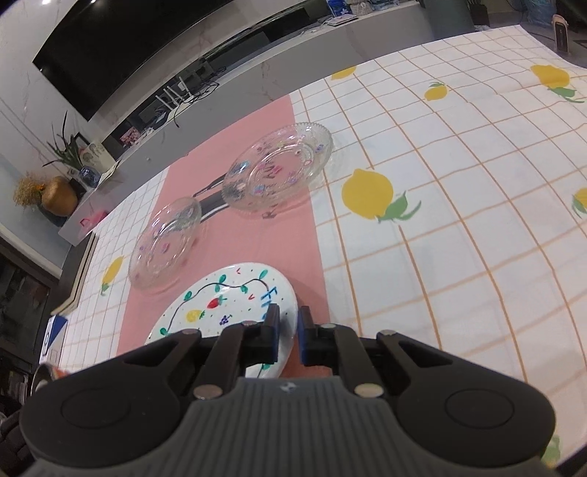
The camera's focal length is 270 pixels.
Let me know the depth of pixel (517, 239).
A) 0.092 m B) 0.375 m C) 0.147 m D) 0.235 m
C
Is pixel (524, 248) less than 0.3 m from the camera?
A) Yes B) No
A
